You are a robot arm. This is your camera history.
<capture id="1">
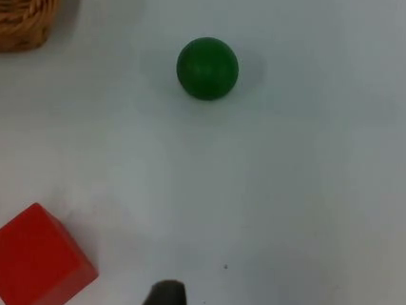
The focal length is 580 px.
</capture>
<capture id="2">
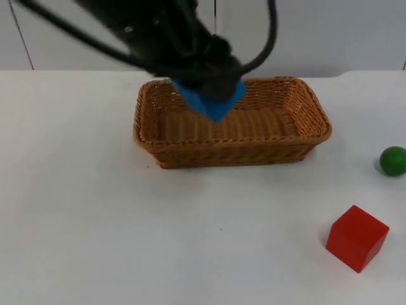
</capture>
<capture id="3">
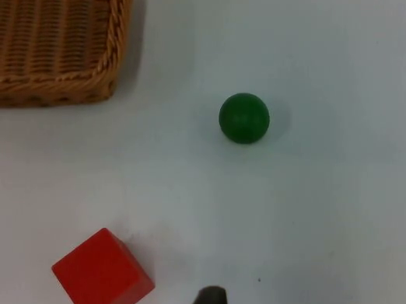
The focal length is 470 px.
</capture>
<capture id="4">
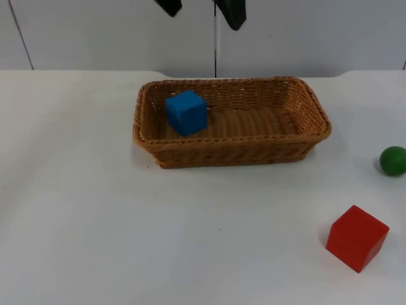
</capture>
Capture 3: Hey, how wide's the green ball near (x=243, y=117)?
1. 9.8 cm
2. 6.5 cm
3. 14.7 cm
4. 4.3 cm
4. 4.3 cm
